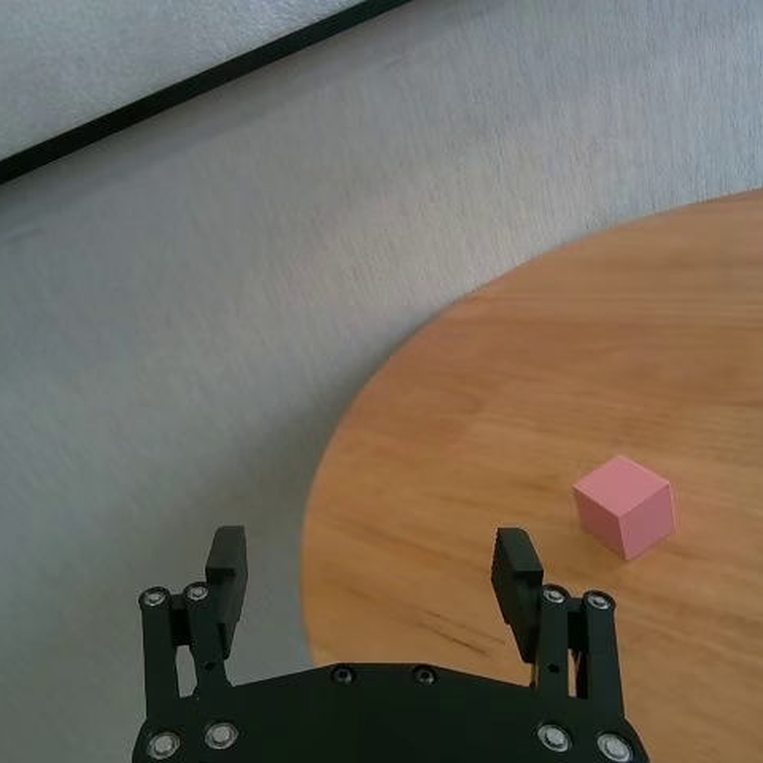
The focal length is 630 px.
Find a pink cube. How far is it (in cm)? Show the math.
Position in the image: (627, 501)
Endpoints: (599, 468), (652, 543)
Span in the image = √((652 - 599)² + (543 - 468)²) = 92 px
Physical span ≈ 4.1 cm
Distance from the camera = focal length · physical span / span in the image = 630 · 4.1 / 92 = 28.1 cm
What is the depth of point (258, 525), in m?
0.591
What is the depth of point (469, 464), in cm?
38.2
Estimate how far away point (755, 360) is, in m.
0.365
